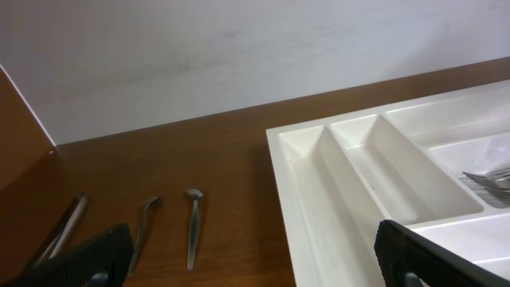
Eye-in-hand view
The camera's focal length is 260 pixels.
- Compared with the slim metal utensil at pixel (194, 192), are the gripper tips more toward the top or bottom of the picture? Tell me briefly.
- The gripper tips are closer to the bottom edge than the slim metal utensil at pixel (194, 192).
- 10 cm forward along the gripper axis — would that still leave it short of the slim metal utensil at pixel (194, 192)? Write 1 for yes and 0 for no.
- 1
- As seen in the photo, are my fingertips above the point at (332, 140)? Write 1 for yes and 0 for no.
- 0.
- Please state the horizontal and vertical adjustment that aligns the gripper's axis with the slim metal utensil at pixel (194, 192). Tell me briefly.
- Shift 9.4 cm left and 16.6 cm down.
